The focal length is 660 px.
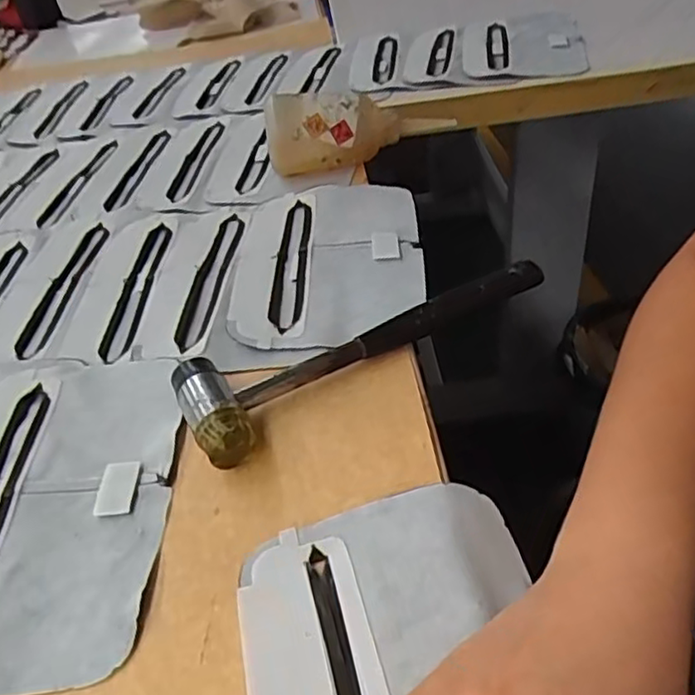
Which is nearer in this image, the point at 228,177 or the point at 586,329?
the point at 228,177

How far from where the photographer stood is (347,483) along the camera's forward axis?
0.329 meters

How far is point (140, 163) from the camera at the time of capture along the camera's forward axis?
0.637m

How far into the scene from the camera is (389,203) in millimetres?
524

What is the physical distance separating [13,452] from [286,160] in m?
0.314

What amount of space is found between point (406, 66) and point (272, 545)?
57.9cm

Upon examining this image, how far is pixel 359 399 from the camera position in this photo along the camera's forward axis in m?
0.372

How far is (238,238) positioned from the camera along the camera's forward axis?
508mm

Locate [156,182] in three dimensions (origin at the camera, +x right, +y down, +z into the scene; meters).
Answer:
(-0.174, -0.150, 0.599)

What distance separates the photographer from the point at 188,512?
0.330m

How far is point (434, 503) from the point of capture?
1.021ft

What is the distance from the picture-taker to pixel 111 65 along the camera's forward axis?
0.891m

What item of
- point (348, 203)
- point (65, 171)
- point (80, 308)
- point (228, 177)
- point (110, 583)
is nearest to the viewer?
point (110, 583)

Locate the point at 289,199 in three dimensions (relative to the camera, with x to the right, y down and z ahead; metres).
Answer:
(-0.047, -0.121, 0.540)

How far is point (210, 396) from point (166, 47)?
69.3cm

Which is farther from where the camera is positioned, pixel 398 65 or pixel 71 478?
pixel 398 65

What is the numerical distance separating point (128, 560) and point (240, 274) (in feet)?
0.712

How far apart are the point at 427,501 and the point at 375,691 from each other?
0.089 meters

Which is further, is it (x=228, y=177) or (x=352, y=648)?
(x=228, y=177)

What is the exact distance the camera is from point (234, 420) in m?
0.339

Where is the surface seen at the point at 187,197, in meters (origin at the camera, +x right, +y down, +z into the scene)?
(-0.138, -0.129, 0.570)

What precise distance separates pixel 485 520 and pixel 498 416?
0.854 m

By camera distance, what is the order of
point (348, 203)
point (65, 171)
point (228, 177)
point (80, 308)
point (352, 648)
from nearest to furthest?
1. point (352, 648)
2. point (80, 308)
3. point (348, 203)
4. point (228, 177)
5. point (65, 171)
